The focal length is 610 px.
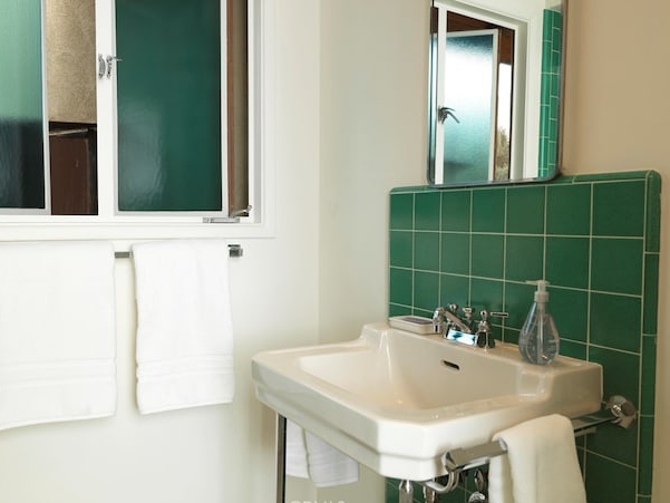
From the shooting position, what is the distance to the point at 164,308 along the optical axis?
5.56 ft

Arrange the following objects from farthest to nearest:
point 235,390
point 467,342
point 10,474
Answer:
1. point 235,390
2. point 10,474
3. point 467,342

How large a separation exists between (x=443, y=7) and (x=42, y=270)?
1209mm

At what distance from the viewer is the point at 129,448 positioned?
1749 mm

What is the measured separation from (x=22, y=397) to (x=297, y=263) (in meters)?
0.88

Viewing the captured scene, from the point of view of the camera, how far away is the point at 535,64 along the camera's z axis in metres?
1.26

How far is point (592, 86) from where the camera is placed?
1.18 metres

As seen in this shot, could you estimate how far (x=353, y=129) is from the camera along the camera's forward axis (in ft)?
6.07

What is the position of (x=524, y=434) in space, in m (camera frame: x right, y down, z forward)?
(0.30, 0.29, 0.96)

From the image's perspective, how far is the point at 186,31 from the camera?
1877mm

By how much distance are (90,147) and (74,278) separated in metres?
0.41

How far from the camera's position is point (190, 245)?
5.69 ft

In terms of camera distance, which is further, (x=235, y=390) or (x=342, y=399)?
(x=235, y=390)

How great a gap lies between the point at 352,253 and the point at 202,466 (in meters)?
0.80

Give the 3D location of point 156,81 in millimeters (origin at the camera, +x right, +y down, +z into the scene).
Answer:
(-539, -512, 1831)

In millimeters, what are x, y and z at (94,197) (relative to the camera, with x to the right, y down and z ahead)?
(-700, -155, 1762)

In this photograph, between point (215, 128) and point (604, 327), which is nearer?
point (604, 327)

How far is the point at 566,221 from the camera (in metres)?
1.21

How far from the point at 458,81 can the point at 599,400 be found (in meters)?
0.79

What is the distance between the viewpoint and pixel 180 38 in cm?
187

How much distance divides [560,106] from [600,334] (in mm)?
455

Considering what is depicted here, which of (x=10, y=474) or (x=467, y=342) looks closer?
(x=467, y=342)

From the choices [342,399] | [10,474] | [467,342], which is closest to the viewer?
[342,399]
